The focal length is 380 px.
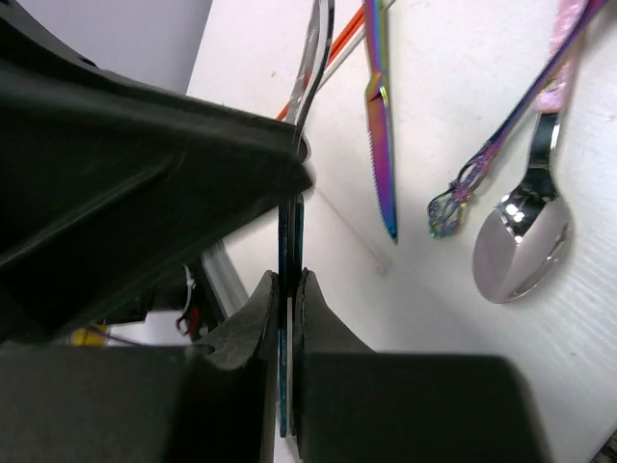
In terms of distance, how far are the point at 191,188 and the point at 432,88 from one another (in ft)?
0.687

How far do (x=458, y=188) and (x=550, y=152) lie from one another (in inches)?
1.97

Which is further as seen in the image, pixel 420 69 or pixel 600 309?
pixel 420 69

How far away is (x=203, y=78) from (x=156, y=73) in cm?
10.6

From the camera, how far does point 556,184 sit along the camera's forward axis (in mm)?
185

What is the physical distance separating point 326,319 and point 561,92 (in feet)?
0.561

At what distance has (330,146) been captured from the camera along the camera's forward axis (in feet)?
1.062

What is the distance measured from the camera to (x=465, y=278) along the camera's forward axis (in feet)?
0.725

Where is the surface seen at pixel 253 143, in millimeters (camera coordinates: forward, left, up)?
(91, 13, 23)

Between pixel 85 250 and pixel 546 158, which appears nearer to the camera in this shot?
pixel 85 250

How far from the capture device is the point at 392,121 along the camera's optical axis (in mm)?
271

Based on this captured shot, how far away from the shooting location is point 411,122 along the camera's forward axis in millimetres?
258

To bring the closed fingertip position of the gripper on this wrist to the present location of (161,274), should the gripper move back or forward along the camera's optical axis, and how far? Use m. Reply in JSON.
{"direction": "back", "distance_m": 0.053}

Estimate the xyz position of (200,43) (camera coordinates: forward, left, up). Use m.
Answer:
(0.616, 0.179, 0.318)

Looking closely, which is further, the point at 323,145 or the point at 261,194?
the point at 323,145

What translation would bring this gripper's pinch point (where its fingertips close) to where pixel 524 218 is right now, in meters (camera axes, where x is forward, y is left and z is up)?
(0.029, -0.109, 0.026)

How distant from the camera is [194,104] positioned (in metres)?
0.107

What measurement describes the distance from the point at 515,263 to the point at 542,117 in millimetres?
75

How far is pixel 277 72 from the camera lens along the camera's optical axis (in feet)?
1.310

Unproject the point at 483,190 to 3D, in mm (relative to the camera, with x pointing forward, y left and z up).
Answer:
(215, -100, 27)

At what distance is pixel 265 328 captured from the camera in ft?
0.294

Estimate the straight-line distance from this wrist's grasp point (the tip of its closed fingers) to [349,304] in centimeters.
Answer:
15.4

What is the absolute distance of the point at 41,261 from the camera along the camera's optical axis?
0.090 m

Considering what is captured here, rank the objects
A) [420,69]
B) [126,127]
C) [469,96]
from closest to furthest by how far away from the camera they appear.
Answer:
[126,127] → [469,96] → [420,69]

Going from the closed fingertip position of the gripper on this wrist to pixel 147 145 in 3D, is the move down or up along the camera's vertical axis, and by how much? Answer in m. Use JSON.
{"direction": "up", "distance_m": 0.037}

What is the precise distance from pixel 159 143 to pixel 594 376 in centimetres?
20.2

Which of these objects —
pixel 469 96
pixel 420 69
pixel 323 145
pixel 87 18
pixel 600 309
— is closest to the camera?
pixel 600 309
